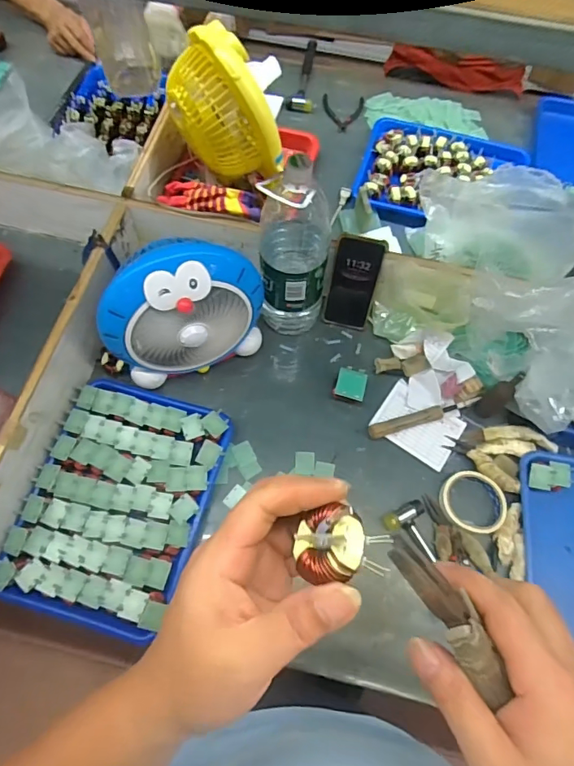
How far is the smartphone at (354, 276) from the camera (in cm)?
80.1
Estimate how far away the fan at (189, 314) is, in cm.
72.4
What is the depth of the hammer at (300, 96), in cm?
111.2
